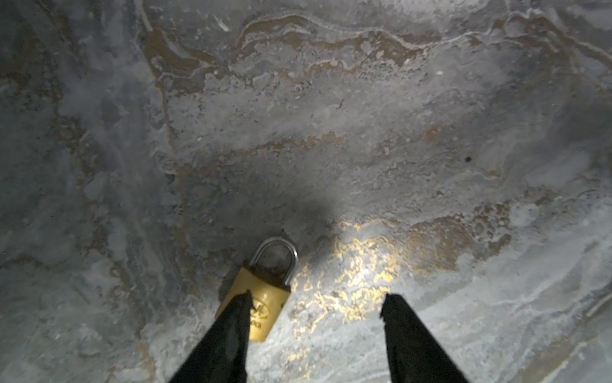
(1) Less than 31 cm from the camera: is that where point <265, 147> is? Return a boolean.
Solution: true
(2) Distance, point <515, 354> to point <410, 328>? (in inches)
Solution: 4.8 in
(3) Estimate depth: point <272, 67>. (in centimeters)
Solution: 11.9 cm
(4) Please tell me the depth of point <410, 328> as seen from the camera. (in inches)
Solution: 3.0 in
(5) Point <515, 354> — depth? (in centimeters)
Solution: 15.2 cm
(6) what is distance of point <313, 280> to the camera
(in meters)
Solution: 0.136 m
